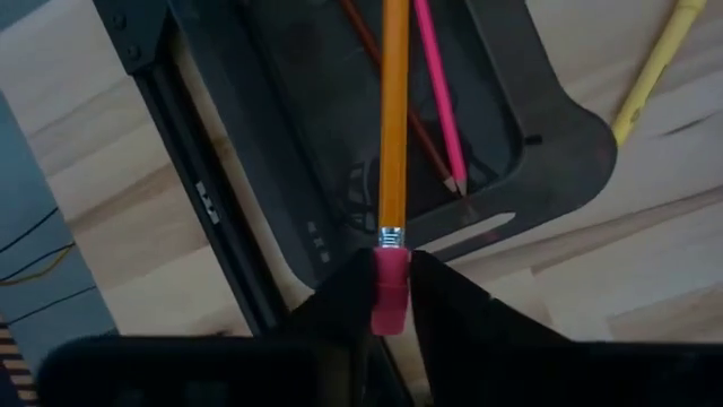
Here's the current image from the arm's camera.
Prompt: Judging by the image, which way, down or up, should the thin brown pencil at pixel 366,37 go to reach the orange pencil at pixel 394,113?
Response: down

Prompt: Look at the thin brown pencil at pixel 366,37: is the dark grey bin at pixel 497,126 to its left or its right in the photo?
Response: right

Prompt: As the frame is displayed, does the dark grey bin at pixel 497,126 sit down or up from the thin brown pencil at pixel 366,37?
Response: down

Prompt: Is the direct distance between the pink pencil at pixel 441,95 and the gripper's fingertips at most 31 cm? (yes/no)
Response: yes

